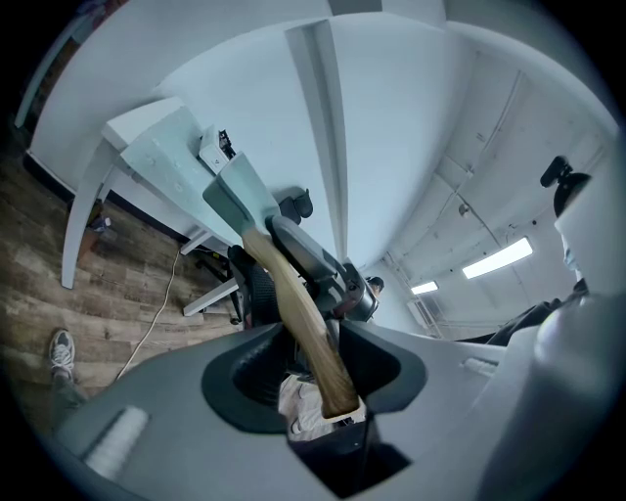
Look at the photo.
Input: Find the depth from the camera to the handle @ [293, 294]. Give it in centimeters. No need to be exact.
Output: I'd estimate 10 centimeters.
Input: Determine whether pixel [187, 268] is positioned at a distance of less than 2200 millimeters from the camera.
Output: Yep
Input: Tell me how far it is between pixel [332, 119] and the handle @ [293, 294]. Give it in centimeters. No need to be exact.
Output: About 112 centimeters, straight-line.
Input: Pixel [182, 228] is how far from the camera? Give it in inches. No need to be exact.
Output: Maybe 36 inches.
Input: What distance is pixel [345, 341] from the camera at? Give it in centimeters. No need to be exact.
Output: Close to 10 centimeters.
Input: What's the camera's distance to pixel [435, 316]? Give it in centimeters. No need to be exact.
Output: The depth is 325 centimeters.
